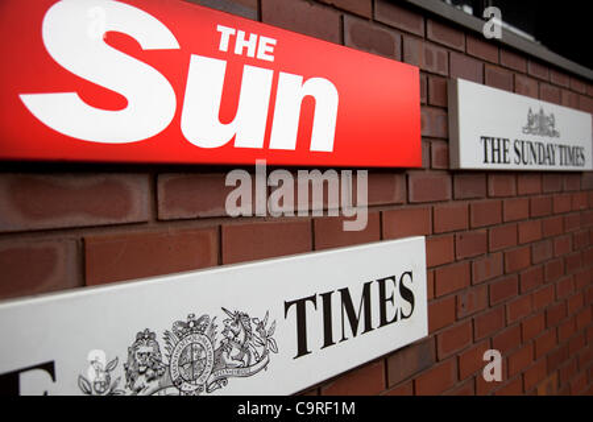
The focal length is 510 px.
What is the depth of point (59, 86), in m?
0.62
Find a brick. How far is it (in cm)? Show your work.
Location: (148, 253)
Opposite edges: (84, 261), (216, 245)
Size in the image = sqrt((216 - 84)**2 + (261 - 245)**2) = 133 px
Actual size ~ 18.5 cm
Depth = focal length * actual size / size in the image = 510 * 18.5 / 133 = 70.9 cm
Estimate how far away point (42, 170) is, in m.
0.63
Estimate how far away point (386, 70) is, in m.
0.99
